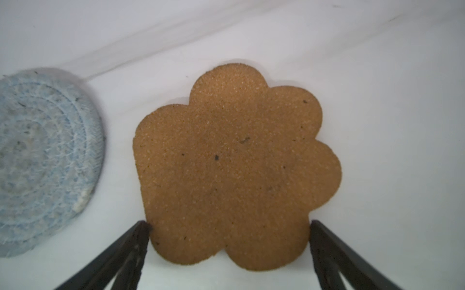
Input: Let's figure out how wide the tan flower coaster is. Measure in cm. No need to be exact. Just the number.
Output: 12
